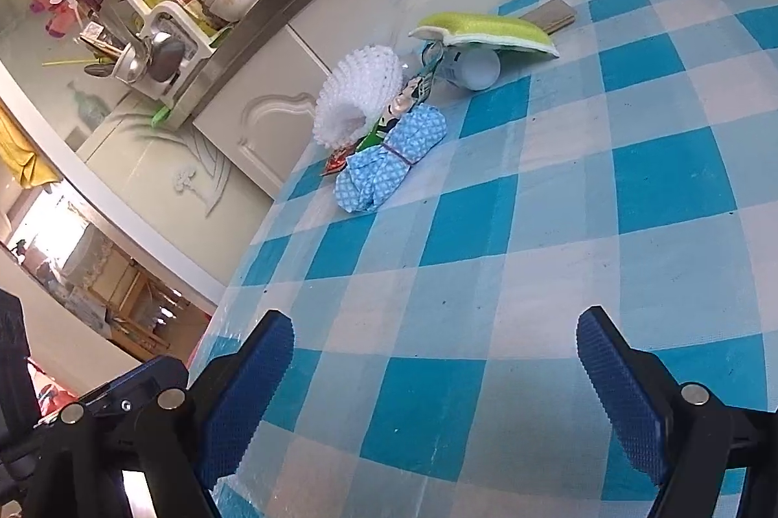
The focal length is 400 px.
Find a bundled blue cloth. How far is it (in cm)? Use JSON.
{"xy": [376, 171], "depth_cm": 28.3}
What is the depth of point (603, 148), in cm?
20.4
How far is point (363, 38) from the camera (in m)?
0.54
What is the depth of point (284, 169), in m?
0.82
